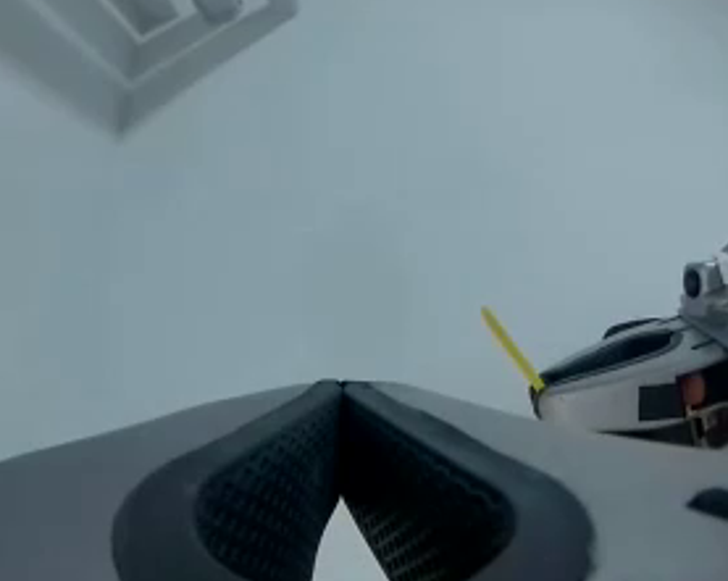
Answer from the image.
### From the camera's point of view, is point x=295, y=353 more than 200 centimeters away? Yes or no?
no

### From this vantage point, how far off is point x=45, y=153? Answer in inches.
28.6 inches

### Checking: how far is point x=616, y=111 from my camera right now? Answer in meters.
1.047 meters

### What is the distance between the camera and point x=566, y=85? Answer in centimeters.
104.2 centimeters

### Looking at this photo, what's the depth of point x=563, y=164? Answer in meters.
1.045 meters

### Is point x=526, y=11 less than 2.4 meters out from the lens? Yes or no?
yes

